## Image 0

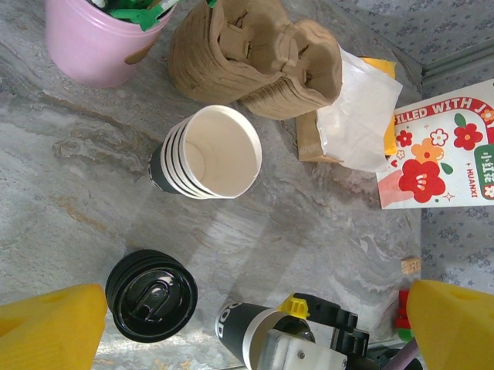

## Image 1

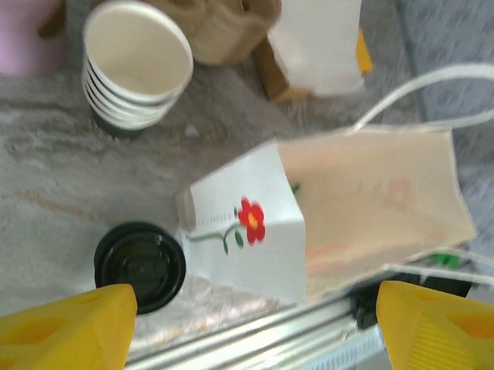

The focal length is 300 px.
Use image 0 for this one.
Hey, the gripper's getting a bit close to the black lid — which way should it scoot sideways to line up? Left
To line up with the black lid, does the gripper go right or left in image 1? Left
